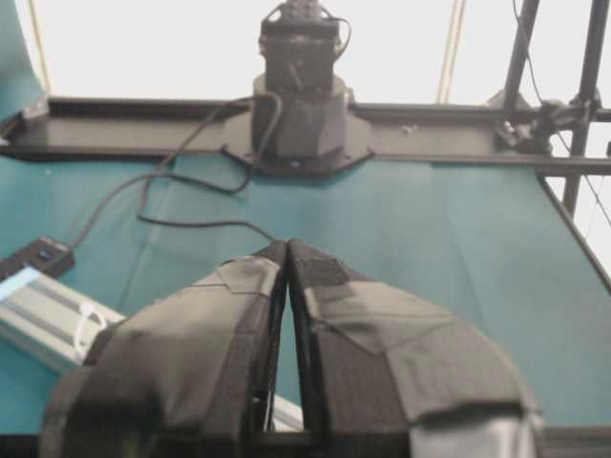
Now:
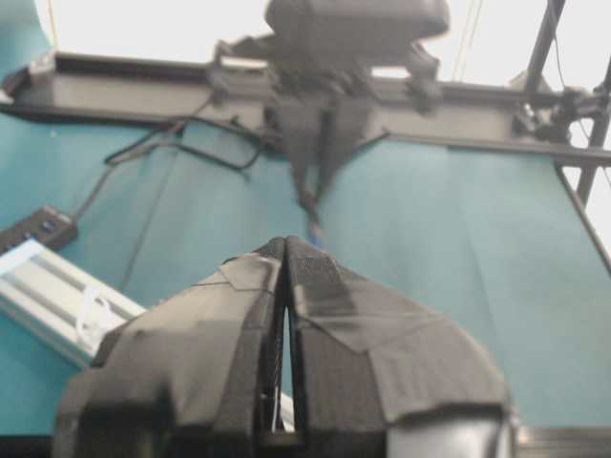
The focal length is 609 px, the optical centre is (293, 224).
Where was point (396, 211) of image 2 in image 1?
[386, 225]
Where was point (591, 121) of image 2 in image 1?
[570, 133]
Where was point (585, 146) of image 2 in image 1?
[566, 156]
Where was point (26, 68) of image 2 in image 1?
[20, 113]
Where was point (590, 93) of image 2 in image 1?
[566, 105]
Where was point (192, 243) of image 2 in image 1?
[187, 265]
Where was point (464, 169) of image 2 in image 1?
[450, 184]
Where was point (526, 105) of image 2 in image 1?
[506, 122]
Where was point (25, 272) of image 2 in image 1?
[23, 297]
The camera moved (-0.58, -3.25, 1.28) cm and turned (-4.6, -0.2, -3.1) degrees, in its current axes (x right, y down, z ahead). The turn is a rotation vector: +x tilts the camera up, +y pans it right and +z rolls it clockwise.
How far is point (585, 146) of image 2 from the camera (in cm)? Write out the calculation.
Same point in image 1: (566, 156)
Lens distortion: small
Without the rotation = (566, 156) rotated by (4.6, 0.2, 3.1) degrees = (576, 121)
Parallax in y = 121 − 146 = -25 px
Pixels from centre = 121 − 224 = -103 px
Depth = (focal length × move down − pixels from centre × move ahead) / parallax = (609 × (-3.25) − (-103) × 1.28) / (-25) = (-1979.25 − (-131.84)) / (-25) = -1847.41 / (-25) = 73.9 cm
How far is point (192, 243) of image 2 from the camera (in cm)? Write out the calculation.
Same point in image 1: (187, 265)
Lens distortion: small
Without the rotation = (187, 265) rotated by (4.6, 0.2, 3.1) degrees = (189, 210)
Parallax in y = 210 − 243 = -33 px
Pixels from centre = 210 − 224 = -14 px
Depth = (focal length × move down − pixels from centre × move ahead) / parallax = (609 × (-3.25) − (-14) × 1.28) / (-33) = (-1979.25 − (-17.92)) / (-33) = -1961.33 / (-33) = 59.4 cm
